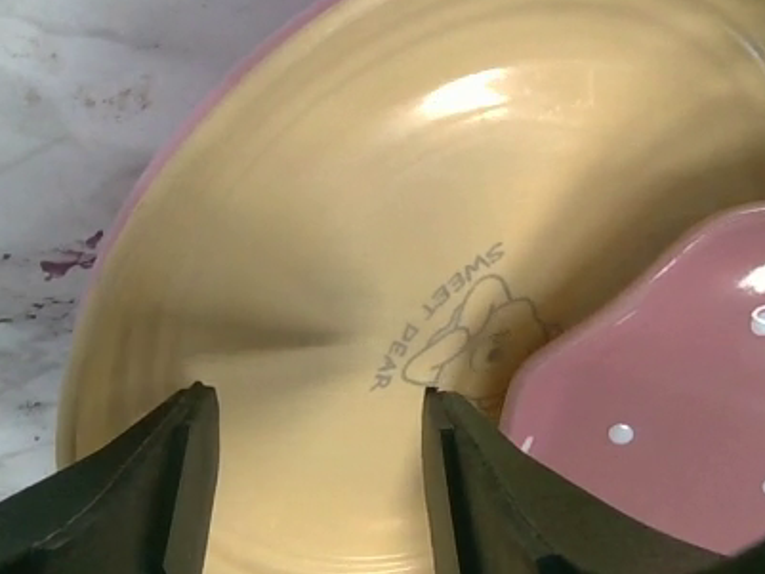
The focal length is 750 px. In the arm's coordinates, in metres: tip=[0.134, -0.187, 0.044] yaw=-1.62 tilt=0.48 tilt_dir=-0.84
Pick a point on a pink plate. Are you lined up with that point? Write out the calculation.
Pink plate: at (764, 389)
Spot straight below the gripper: (293, 356)
Gap right in the picture ≈ 0.095 m
Gap up in the picture ≈ -0.006 m
Picture right, in the arm's axes = (cos(yaw), sin(yaw)) = (cos(-1.62), sin(-1.62)) = (-0.049, -0.999)
Picture up, in the arm's axes = (-sin(yaw), cos(yaw)) = (0.999, -0.049)
Move = gap right · picture right + gap up · picture up = 0.095 · (-0.049, -0.999) + (-0.006) · (0.999, -0.049) = (-0.011, -0.095) m
New position = tip + move = (0.134, -0.187) + (-0.011, -0.095) = (0.123, -0.282) m
Distance to move = √((-0.011)² + (-0.095)²) = 0.096 m
Lined up (within 0.02 m)? 0.096 ≥ 0.02, so no
